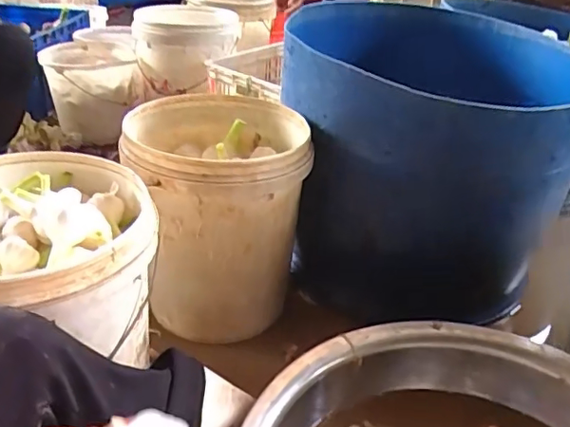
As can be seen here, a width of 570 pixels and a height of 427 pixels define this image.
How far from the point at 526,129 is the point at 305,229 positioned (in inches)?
17.73

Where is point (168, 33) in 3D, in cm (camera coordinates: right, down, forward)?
(-33.3, -51.5, 157.6)

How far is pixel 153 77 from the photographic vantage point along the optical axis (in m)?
1.696

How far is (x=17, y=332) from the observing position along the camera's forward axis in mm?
503

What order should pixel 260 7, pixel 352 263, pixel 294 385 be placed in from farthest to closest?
1. pixel 260 7
2. pixel 352 263
3. pixel 294 385

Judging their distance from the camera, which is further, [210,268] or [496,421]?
[210,268]

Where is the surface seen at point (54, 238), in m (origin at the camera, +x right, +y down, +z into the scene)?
(-0.268, 0.029, 0.642)

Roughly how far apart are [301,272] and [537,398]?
1.719 ft

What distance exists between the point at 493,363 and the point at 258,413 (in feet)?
1.193

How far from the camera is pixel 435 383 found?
2.695ft

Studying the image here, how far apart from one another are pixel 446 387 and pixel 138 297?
46.8 centimetres

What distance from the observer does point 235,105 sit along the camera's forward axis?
1104 millimetres

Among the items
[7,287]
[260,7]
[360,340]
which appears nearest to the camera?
[7,287]

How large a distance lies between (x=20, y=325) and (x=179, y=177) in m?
0.365

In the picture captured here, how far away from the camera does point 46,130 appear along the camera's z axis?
1703mm

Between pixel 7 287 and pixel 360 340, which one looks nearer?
pixel 7 287

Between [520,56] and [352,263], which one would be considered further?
[520,56]

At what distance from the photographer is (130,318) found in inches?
27.85

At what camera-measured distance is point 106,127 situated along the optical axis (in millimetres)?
1657

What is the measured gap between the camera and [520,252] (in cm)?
104.6

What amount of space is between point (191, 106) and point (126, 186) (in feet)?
1.235

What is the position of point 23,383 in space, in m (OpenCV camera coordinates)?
(-0.230, 0.150, 0.486)

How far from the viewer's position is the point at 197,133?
109.2 cm
